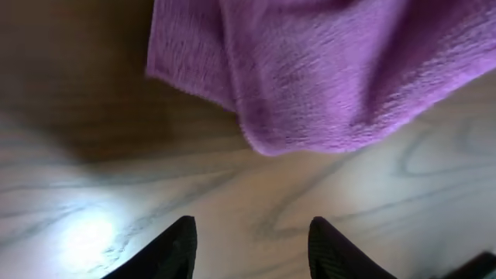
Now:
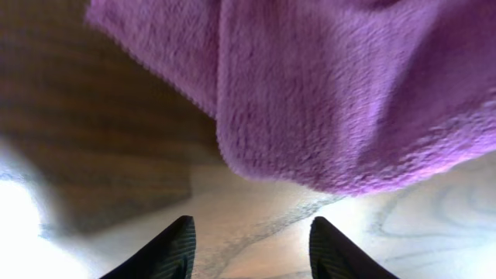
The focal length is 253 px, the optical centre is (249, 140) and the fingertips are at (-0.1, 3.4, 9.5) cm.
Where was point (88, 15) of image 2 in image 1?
[146, 71]
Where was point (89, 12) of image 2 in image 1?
[146, 70]
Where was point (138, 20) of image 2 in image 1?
[175, 64]
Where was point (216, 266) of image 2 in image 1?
[268, 223]
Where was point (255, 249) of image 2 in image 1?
[296, 204]
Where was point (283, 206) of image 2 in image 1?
[311, 168]
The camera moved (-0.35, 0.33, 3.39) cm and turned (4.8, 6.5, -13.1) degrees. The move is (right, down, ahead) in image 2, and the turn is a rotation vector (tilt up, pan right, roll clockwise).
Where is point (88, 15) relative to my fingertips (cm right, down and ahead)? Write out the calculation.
Same point in image 1: (146, 71)
Lens distortion: small
Corrected for the turn = (146, 71) rotated by (-4.8, -6.5, 13.1) degrees = (131, 65)
Disparity in y = 65 - 15 = 50 px
Pixels from centre = 65 - 140 = -75 px
Depth = (focal length × move down - pixels from centre × move ahead) / disparity = (253 × 0.33 - (-75) × 3.39) / 50 = (83.49 - (-254.25)) / 50 = 337.74 / 50 = 6.8 cm
Right of the camera = (x - centre x) × depth / focal length = (88 - 249) × 6.8 / 253 = -4.3 cm
Down from the camera = (y - centre y) × depth / focal length = (15 - 140) × 6.8 / 253 = -3.4 cm
From the fingertips = (right, down, depth) - fingertips = (-4.3, -3.4, 6.8) - (-0.1, 3.4, 9.5) = (-4.2, -6.8, -2.7) cm
Would closing now pinch that exact spot? no
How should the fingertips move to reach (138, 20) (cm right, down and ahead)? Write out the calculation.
Same point in image 1: (175, 64)
Lens distortion: small
Corrected for the turn = (175, 64) rotated by (-4.8, -6.5, 13.1) degrees = (162, 66)
Disparity in y = 66 - 20 = 46 px
Pixels from centre = 66 - 140 = -74 px
Depth = (focal length × move down - pixels from centre × move ahead) / disparity = (253 × 0.33 - (-74) × 3.39) / 46 = (83.49 - (-250.86)) / 46 = 334.35 / 46 = 7.3 cm
Right of the camera = (x - centre x) × depth / focal length = (138 - 249) × 7.3 / 253 = -3.2 cm
Down from the camera = (y - centre y) × depth / focal length = (20 - 140) × 7.3 / 253 = -3.5 cm
From the fingertips = (right, down, depth) - fingertips = (-3.2, -3.5, 7.3) - (-0.1, 3.4, 9.5) = (-3.1, -6.9, -2.2) cm
Would closing now pinch that exact spot? no
